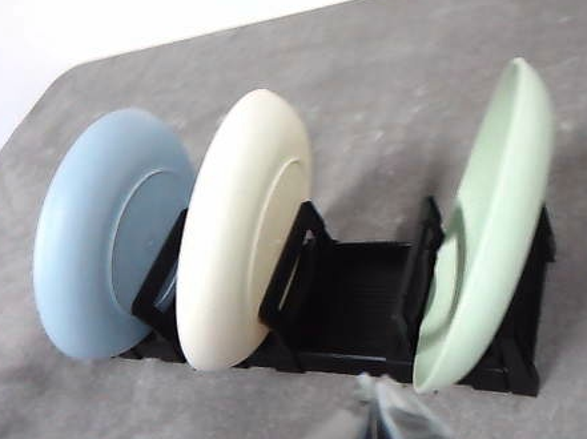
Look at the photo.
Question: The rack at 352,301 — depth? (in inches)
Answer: Depth: 19.1 inches.

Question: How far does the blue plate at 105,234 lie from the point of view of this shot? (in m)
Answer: The camera is 0.412 meters from the blue plate at 105,234.

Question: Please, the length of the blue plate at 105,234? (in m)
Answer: around 0.188 meters

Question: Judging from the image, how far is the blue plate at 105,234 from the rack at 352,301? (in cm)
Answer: Estimated: 18.7 centimeters.

